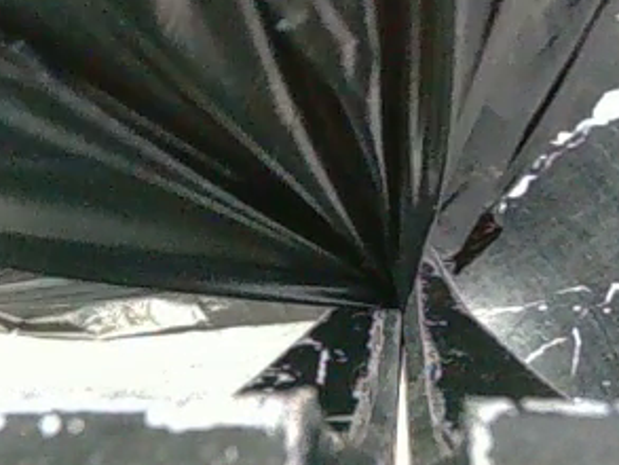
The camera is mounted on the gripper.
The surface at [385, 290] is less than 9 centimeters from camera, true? No.
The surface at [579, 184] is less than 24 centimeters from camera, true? No.
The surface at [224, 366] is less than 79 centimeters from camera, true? Yes.
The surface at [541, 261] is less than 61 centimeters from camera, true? Yes.
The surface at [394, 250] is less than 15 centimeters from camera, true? Yes.
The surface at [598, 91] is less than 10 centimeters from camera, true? No.
